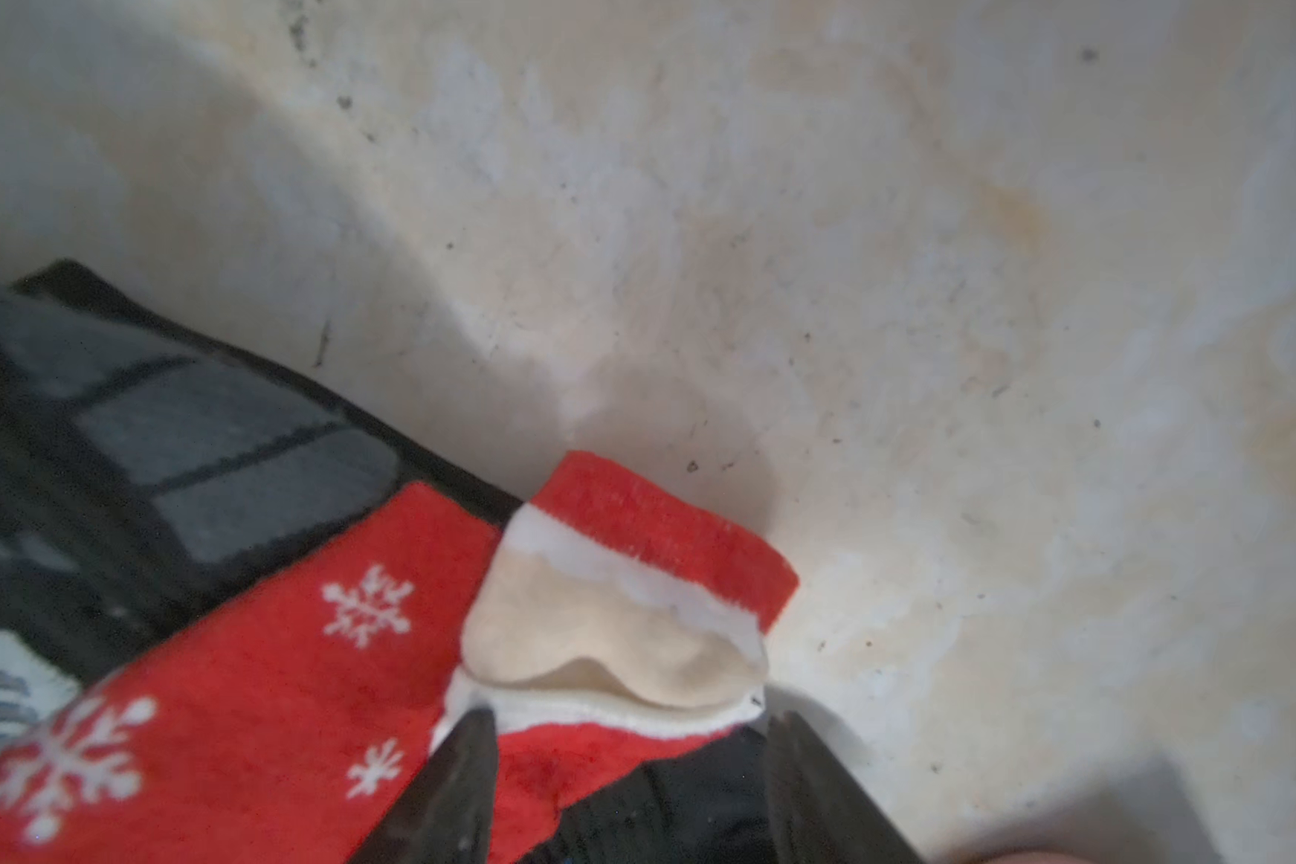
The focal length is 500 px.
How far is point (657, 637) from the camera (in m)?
0.093
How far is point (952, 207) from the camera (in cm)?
9.1
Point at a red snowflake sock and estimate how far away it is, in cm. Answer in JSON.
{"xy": [632, 598], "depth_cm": 9.2}
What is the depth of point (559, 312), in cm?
9.8
